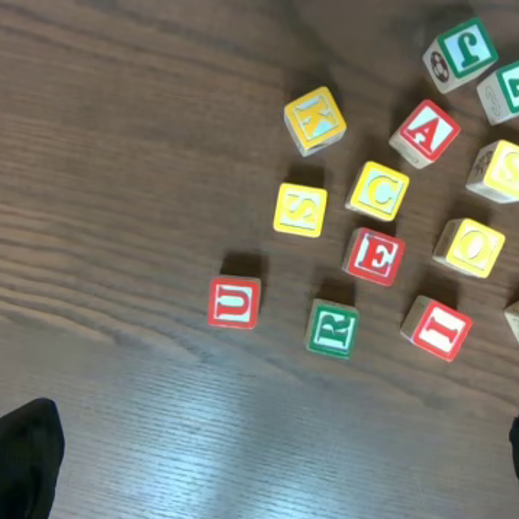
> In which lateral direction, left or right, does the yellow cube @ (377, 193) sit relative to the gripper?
right
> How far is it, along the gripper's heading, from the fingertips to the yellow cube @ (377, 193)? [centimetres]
21.2 cm
